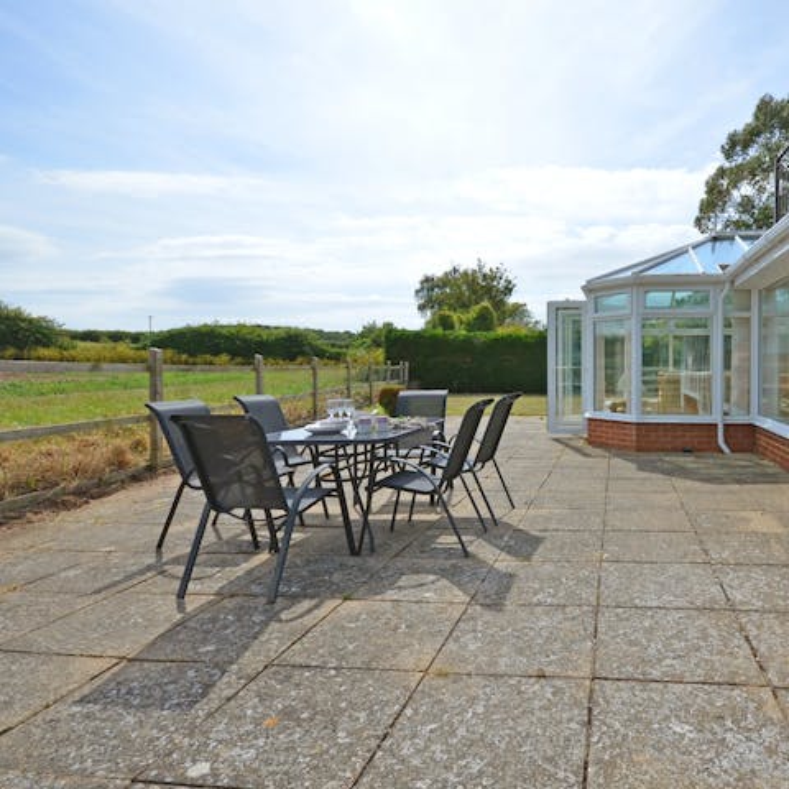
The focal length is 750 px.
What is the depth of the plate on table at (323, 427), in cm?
563.1
